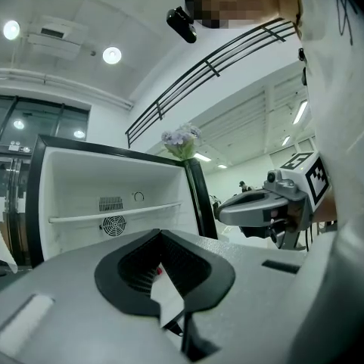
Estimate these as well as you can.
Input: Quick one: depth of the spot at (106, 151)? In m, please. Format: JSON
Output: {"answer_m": 0.19}
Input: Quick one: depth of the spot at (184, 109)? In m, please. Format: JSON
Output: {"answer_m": 2.06}
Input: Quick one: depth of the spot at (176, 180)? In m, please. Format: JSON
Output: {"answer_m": 0.40}
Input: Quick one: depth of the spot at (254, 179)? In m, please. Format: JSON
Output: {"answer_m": 5.47}
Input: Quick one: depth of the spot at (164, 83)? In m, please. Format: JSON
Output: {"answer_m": 2.49}
